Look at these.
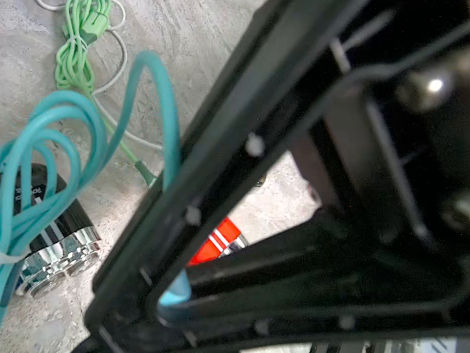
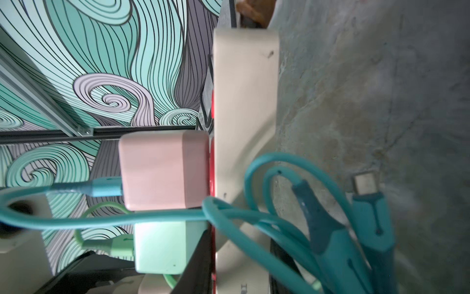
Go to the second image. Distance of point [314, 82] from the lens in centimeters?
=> Looking through the camera, point [314, 82] is about 11 centimetres away.
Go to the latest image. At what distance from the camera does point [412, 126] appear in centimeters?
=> From the lens, point [412, 126] is about 7 centimetres away.
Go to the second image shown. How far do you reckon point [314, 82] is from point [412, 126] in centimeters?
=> The 3D distance between point [314, 82] and point [412, 126] comes to 6 centimetres.
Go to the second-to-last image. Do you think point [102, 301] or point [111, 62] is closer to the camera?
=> Of point [102, 301] and point [111, 62], the shallower in depth is point [102, 301].
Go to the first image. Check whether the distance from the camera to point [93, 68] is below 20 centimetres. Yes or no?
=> no
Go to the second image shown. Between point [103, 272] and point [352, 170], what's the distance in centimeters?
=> Measured in 3D, the distance from point [103, 272] to point [352, 170] is 18 centimetres.
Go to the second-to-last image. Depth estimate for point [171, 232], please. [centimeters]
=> As far as I can tell, point [171, 232] is 6 centimetres from the camera.
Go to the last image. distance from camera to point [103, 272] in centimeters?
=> In camera coordinates, point [103, 272] has a depth of 12 centimetres.
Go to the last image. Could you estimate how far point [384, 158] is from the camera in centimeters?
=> The estimated depth of point [384, 158] from the camera is 8 centimetres.
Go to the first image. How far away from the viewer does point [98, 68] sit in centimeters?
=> In camera coordinates, point [98, 68] has a depth of 27 centimetres.
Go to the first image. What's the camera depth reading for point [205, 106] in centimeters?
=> Seen from the camera, point [205, 106] lies at a depth of 7 centimetres.
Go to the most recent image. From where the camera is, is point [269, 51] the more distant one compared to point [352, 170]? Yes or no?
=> no
